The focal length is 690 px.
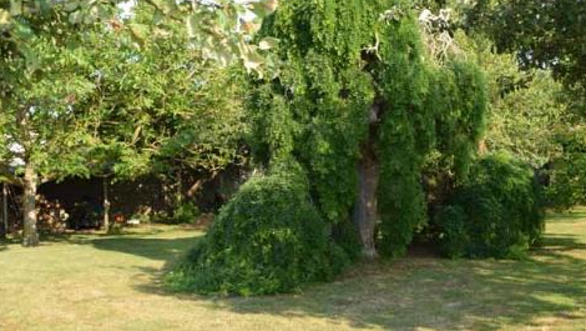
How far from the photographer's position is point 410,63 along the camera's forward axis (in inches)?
525

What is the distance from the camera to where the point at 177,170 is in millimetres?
28695

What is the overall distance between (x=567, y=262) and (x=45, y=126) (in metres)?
13.6

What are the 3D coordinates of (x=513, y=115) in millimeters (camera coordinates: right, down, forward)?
(7511, -1700, 22976)

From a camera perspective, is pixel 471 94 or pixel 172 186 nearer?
pixel 471 94

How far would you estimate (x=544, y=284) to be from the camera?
11.3 metres

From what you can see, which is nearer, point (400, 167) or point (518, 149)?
point (400, 167)

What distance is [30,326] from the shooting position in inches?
368

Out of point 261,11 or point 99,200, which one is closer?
point 261,11

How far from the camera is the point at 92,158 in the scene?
19.6 m

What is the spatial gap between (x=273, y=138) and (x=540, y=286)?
17.6ft

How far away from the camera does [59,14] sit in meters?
5.66

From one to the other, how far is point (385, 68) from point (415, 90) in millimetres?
754

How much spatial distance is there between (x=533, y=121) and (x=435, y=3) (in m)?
17.1

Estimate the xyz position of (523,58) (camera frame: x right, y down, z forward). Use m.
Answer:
(2.63, -1.22, 7.66)

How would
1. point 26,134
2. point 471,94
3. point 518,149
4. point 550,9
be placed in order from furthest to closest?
point 518,149 > point 26,134 > point 471,94 > point 550,9

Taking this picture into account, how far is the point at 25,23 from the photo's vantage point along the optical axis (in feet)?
12.0

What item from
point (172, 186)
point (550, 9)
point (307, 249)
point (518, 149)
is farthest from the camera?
point (172, 186)

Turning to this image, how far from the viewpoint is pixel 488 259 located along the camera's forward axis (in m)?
14.8

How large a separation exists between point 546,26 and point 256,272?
660cm

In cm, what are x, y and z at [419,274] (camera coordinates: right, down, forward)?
(238, 204, 1281)

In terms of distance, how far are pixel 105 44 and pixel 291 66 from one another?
708 centimetres

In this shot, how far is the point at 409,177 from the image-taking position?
44.1 feet
